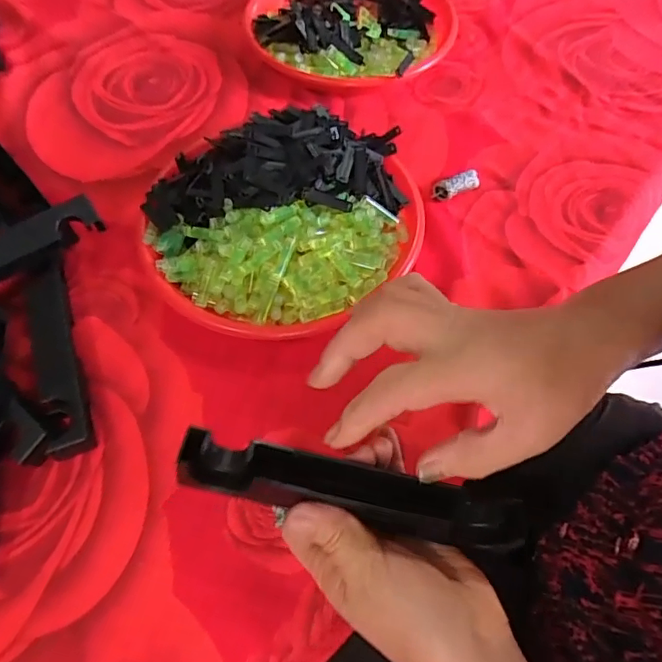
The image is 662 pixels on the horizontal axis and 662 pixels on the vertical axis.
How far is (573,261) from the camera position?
18.91 inches

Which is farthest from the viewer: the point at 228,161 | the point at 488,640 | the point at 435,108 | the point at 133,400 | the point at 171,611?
the point at 435,108

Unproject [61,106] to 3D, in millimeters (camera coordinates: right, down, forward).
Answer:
(-303, -252, 579)

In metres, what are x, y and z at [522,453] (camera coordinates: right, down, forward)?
(0.095, 0.061, 0.256)

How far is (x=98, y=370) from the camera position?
432 millimetres

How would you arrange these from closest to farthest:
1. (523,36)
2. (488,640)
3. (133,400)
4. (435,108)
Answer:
(488,640), (133,400), (435,108), (523,36)

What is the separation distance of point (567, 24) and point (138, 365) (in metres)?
0.686

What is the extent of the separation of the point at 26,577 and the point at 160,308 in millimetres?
224

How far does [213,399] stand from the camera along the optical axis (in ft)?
1.361

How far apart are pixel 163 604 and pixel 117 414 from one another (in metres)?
0.146

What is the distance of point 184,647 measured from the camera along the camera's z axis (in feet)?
1.119

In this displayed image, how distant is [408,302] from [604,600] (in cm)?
24.8

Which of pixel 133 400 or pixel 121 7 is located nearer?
pixel 133 400

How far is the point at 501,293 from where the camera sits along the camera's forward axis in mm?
465

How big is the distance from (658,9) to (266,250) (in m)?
0.688

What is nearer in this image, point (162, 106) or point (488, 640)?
point (488, 640)

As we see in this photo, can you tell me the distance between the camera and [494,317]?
27.9cm

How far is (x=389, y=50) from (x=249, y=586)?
1.868 feet

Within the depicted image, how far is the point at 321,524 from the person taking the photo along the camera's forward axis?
0.907ft

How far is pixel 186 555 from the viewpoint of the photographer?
0.362 m

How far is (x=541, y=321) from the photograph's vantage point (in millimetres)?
278

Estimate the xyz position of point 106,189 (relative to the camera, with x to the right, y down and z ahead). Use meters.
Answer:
(-0.232, -0.147, 0.534)
